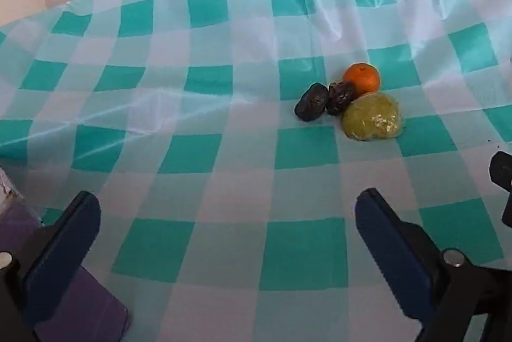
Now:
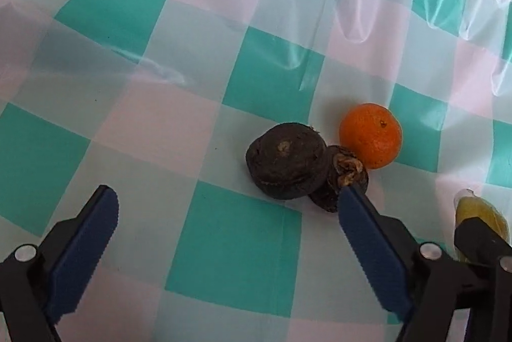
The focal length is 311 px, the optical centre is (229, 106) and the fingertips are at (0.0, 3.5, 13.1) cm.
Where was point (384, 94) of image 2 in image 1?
[363, 57]
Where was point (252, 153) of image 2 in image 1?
[297, 109]
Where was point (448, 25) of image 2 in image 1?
[385, 0]
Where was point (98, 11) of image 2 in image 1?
[202, 83]
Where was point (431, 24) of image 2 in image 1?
[375, 6]
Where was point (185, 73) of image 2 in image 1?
[257, 95]
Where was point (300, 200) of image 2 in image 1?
[327, 118]
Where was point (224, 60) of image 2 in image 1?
[273, 80]
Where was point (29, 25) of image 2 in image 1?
[172, 98]
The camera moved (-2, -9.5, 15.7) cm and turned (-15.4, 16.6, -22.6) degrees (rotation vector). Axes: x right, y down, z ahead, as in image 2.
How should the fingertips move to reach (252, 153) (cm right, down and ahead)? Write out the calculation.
Same point in image 1: (297, 109)
Lens distortion: small
Corrected for the turn = (297, 109) rotated by (15.4, -16.6, 22.6) degrees = (218, 35)
Parallax in y = 35 − 153 = -118 px
Pixels from centre = 35 − 106 = -71 px
Depth = (focal length × move down − pixels from centre × move ahead) ÷ parallax = (311 × (-9.5) − (-71) × 15.7) ÷ (-118) = (-2954.5 − (-1114.7)) ÷ (-118) = -1839.8 ÷ (-118) = 15.6 cm
Right of the camera = (x − centre x) × depth ÷ focal length = (252 − 229) × 15.6 ÷ 311 = 1.2 cm
Down from the camera = (y − centre y) × depth ÷ focal length = (153 − 106) × 15.6 ÷ 311 = 2.4 cm
Offset = (right, down, depth) − fingertips = (1.2, 2.4, 15.6) − (0.0, 3.5, 13.1) = (1.2, -1.1, 2.5) cm
Is that point where the fingertips would close? no
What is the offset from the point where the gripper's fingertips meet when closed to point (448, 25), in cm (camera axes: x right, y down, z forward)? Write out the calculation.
Same point in image 1: (385, 0)
Lens distortion: too large to triangulate
Estimated depth ≈ 19.8 cm
Right of the camera ≈ 17.6 cm
Down from the camera ≈ -6.5 cm
Offset = (right, down, depth) − fingertips = (17.6, -6.5, 19.8) − (0.0, 3.5, 13.1) = (17.6, -10.0, 6.7) cm
Is that point where the fingertips would close? no
